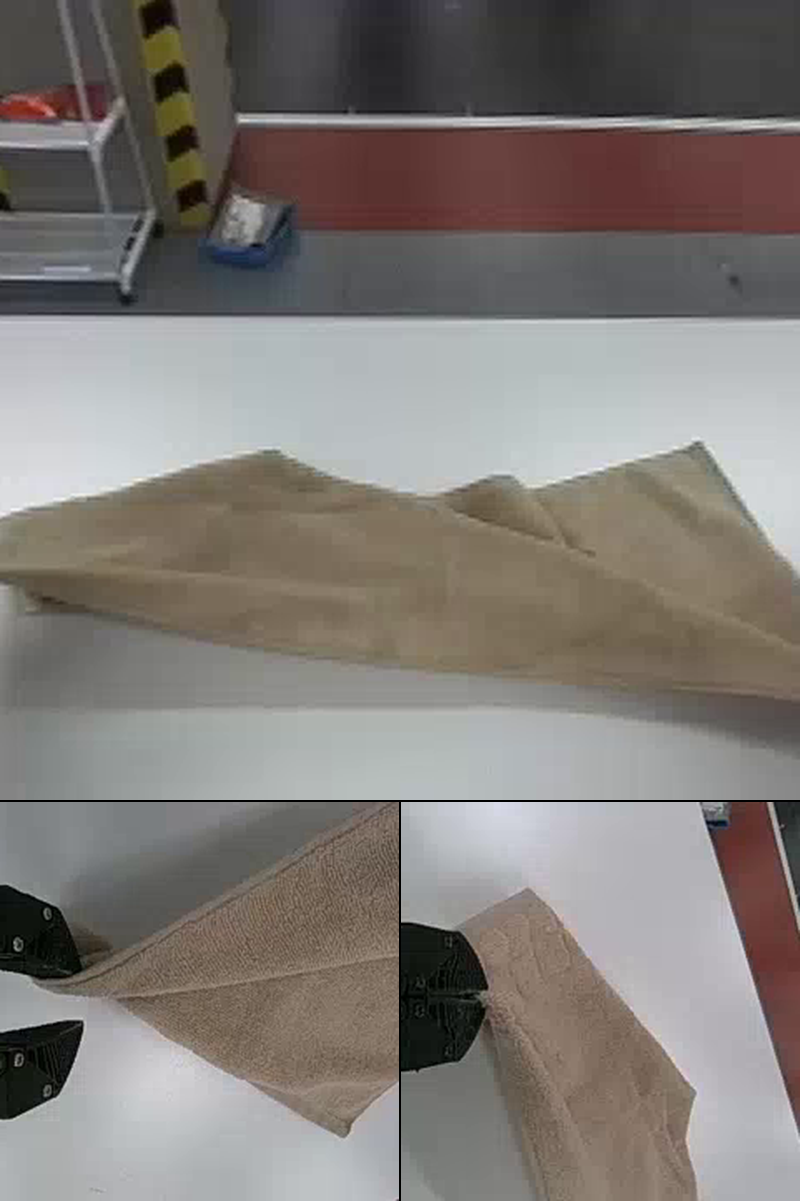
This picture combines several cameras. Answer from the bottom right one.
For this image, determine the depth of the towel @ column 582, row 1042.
Estimated at 343 mm.
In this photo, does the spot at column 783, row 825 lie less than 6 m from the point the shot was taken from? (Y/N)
Y
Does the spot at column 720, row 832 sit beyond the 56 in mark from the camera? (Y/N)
Y
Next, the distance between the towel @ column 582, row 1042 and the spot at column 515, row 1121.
roughly 86 mm
